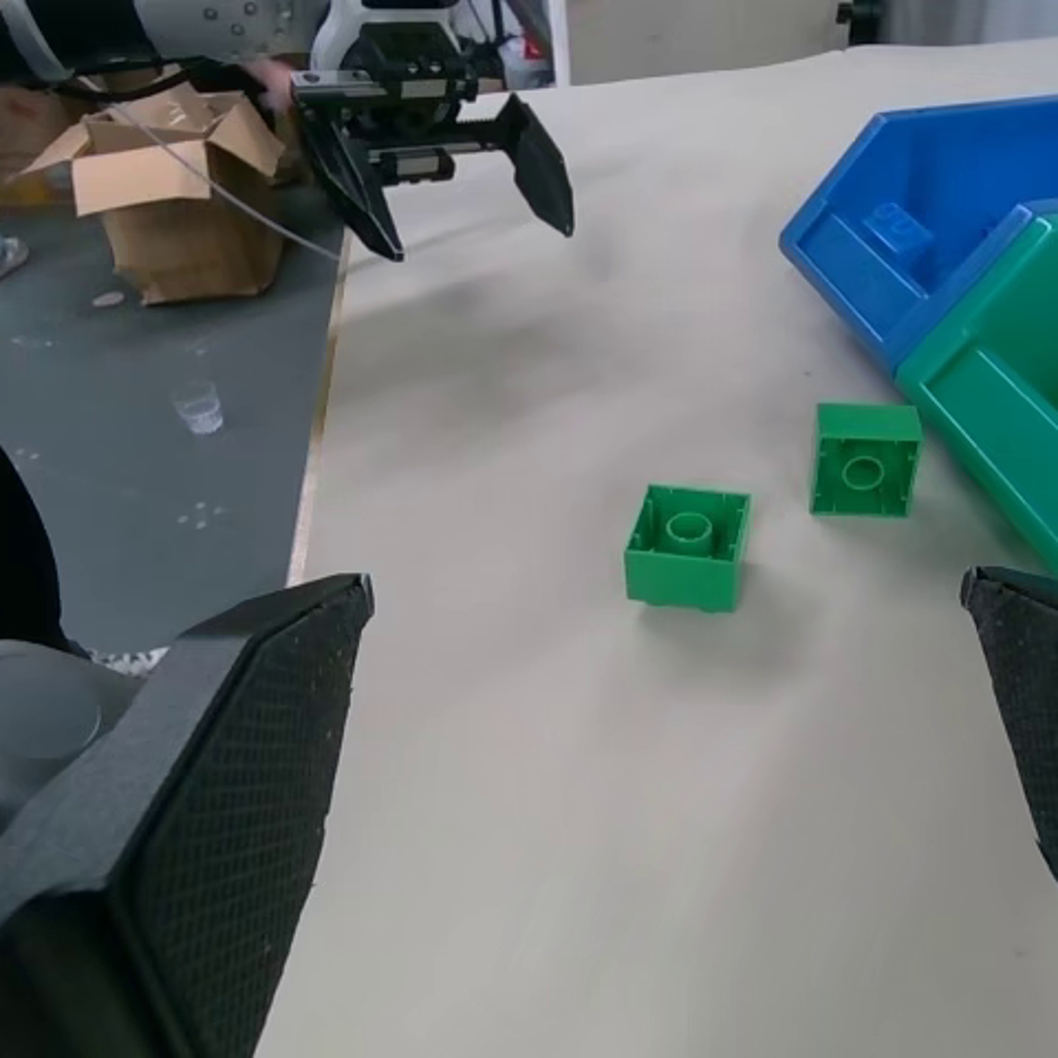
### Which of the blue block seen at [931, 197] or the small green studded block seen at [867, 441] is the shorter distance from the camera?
the small green studded block

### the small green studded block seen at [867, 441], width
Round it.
3 cm

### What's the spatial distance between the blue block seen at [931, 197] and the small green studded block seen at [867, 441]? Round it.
17 cm

